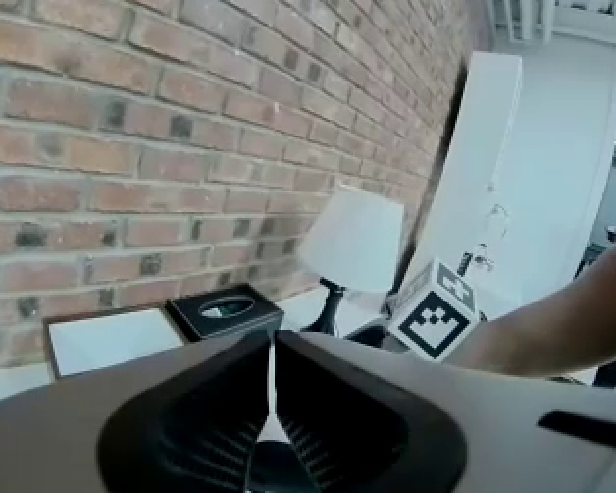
Input: does the camera sit more than 200 mm from pixel (259, 421)
Yes or no?
Output: No
Input: Say which is more distant from the camera: pixel (401, 24) or pixel (477, 248).
Output: pixel (477, 248)
Input: How far is pixel (460, 20) to pixel (477, 248)? Give it in mm. Number only.
Output: 1184
Input: What's the length of the vector from pixel (342, 307) to pixel (418, 152)? Give it in mm. Number only.
Output: 812
